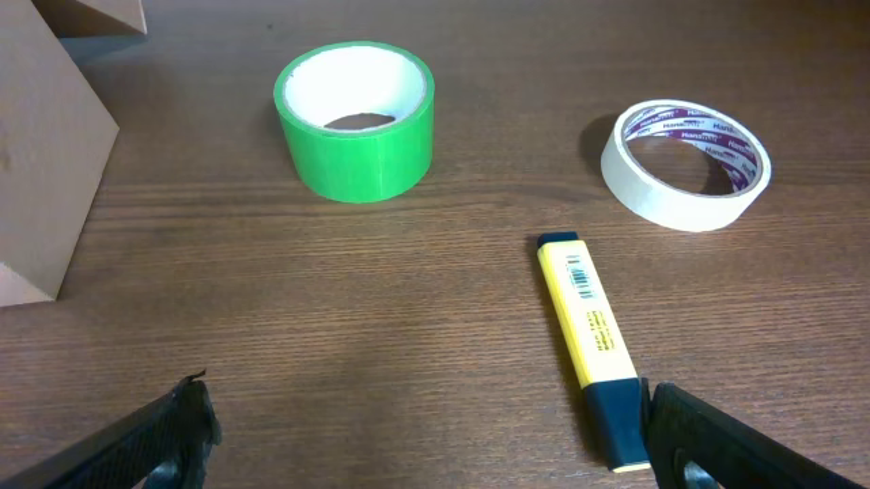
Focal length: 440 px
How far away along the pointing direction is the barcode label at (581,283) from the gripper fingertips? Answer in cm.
11.7 centimetres.
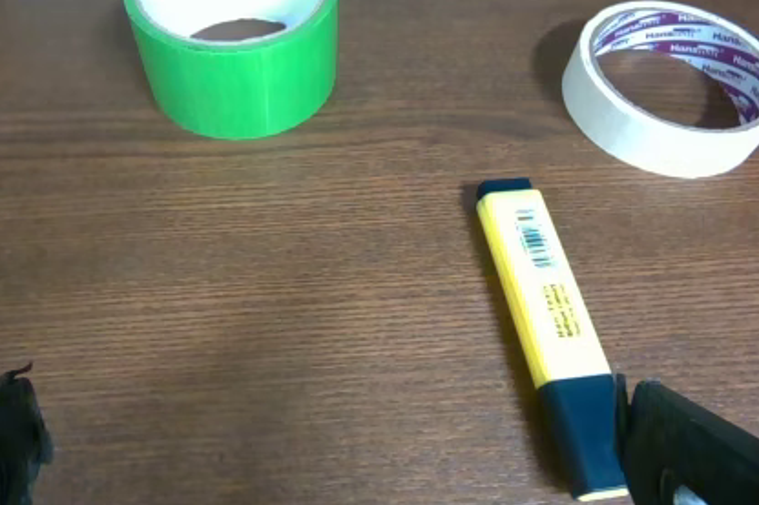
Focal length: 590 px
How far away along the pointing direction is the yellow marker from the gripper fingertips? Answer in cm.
9.5 centimetres.
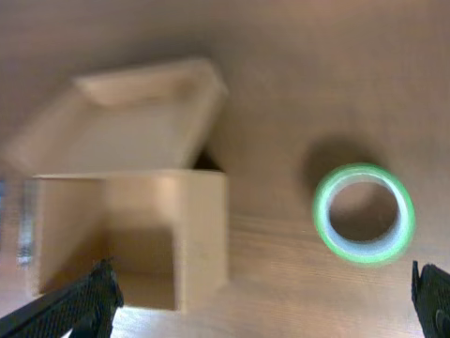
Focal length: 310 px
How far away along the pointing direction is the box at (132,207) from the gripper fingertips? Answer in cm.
29.1 centimetres.
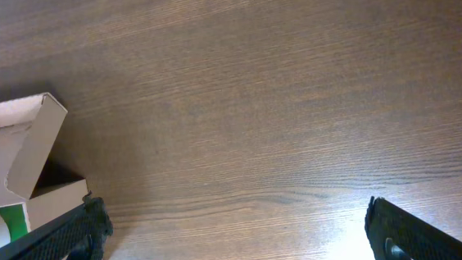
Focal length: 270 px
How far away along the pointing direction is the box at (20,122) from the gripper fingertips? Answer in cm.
27.5 centimetres.
